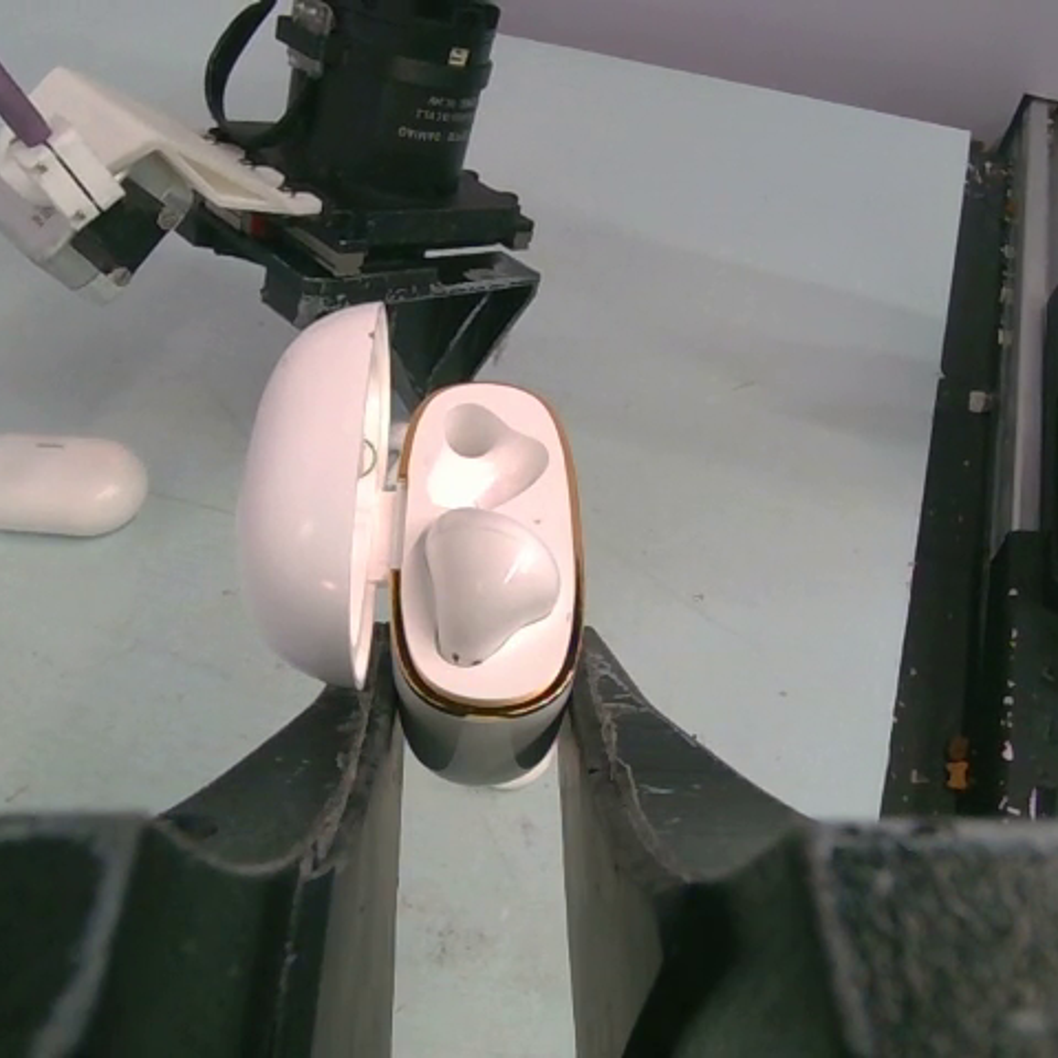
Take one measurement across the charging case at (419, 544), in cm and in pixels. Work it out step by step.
Actual span: about 4.3 cm
Opposite edges: (250, 444), (580, 640)
Span in pixels = sqrt((580 - 250)^2 + (640 - 444)^2) = 384 px
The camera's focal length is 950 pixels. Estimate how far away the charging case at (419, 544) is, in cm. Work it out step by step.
Depth = focal length * actual span / span in pixels = 950 * 4.3 / 384 = 10.6 cm
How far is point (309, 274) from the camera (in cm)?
26.8
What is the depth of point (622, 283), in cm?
45.6
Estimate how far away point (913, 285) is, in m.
0.464
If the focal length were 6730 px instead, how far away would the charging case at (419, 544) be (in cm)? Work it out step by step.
Depth = focal length * actual span / span in pixels = 6730 * 4.3 / 384 = 75.4 cm
